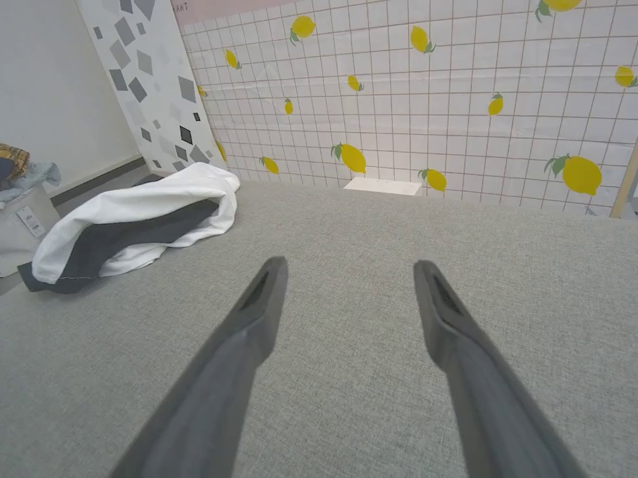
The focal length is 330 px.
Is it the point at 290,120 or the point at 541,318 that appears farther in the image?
the point at 290,120

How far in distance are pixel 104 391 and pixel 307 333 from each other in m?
0.154

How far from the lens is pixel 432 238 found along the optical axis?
0.321m

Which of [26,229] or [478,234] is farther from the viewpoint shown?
[26,229]

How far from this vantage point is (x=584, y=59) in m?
0.594

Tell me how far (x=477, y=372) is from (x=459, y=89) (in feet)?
2.729

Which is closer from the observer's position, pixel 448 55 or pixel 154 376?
pixel 154 376

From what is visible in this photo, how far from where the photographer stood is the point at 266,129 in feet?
3.671

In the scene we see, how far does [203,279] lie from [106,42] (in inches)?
56.59

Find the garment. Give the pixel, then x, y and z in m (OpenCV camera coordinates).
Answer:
[132, 226], at (-0.196, -0.014, 0.354)

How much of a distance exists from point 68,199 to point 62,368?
1.874 meters

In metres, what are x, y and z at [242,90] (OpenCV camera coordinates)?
(-0.250, -0.486, 1.079)

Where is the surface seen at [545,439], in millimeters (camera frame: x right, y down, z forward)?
(39, 35, 53)

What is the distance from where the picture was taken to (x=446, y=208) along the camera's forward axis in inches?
14.77

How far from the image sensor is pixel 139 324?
293mm

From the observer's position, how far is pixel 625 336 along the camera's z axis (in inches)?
7.77

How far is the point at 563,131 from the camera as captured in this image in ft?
2.221

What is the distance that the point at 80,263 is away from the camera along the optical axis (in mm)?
338
